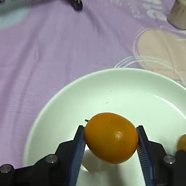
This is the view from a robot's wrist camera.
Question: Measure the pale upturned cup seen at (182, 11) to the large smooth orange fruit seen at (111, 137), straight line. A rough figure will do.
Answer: roughly 15 inches

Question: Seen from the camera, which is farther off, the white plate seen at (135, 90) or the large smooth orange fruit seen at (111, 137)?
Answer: The white plate is the farther one.

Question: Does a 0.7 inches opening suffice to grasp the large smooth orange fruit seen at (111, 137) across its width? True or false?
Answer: False.

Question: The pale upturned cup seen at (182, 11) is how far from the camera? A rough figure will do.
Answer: The depth is 13 inches.

